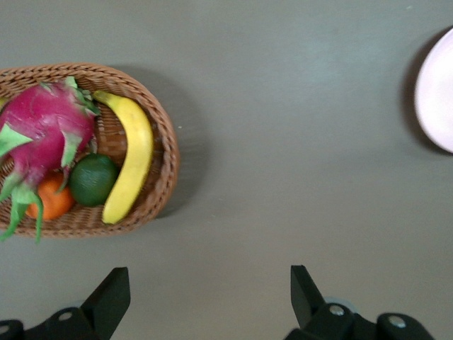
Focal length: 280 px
**Which side of the dragon fruit at (x=47, y=120), left or right as the camera sees it, would you poke so that it slides farther from the banana at (x=128, y=185)?**
right

**If the photo were rotated 90 degrees clockwise, which would be further left: the dragon fruit at (x=47, y=120) or the banana at (x=128, y=185)?**
the banana

**Tapping the banana at (x=128, y=185) on its right side as the camera sees it: will that move the banana at (x=128, y=185) away from the dragon fruit at (x=47, y=120)?**
no

